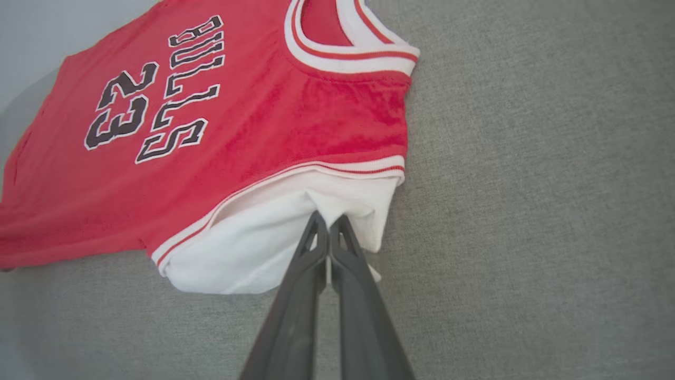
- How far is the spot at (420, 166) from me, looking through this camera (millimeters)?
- 139 mm.
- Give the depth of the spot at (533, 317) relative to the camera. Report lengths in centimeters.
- 12 cm.
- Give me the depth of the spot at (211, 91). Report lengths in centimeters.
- 20 cm.
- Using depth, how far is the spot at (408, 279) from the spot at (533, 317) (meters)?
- 0.06 m.
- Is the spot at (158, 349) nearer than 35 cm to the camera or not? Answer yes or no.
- Yes.
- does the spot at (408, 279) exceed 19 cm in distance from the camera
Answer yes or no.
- No.
